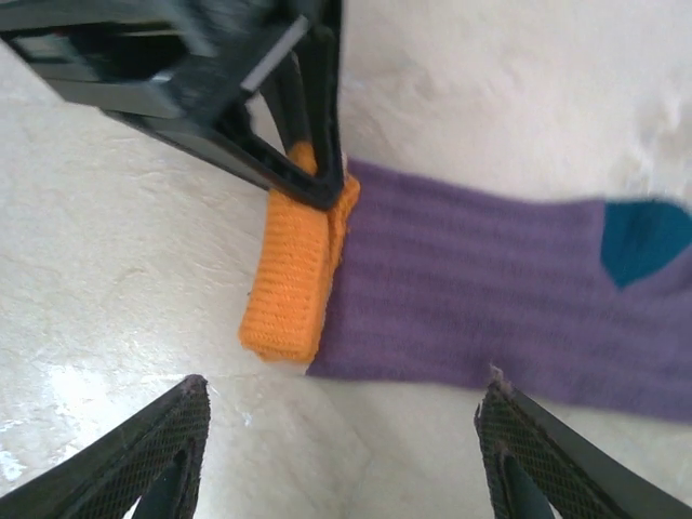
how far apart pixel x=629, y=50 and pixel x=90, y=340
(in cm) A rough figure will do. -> Around 31 cm.
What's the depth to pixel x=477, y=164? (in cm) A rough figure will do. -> Somewhere near 20 cm.
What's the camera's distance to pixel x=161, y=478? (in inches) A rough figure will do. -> Close to 3 in.
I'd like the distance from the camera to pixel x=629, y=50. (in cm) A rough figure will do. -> It's 24 cm away.
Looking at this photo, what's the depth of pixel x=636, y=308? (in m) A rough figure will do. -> The depth is 0.18 m.
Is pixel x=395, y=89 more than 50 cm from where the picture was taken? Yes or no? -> No.
